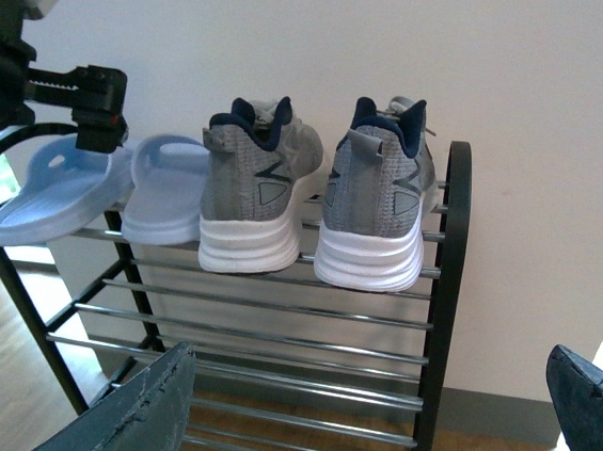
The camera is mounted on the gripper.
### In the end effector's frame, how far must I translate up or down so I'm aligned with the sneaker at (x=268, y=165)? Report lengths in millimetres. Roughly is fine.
29mm down

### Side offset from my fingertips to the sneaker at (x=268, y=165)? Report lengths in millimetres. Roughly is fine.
60mm left

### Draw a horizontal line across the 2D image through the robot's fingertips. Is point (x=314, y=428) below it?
yes

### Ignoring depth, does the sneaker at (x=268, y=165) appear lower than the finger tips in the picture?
no

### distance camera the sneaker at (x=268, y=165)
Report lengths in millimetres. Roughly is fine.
322mm

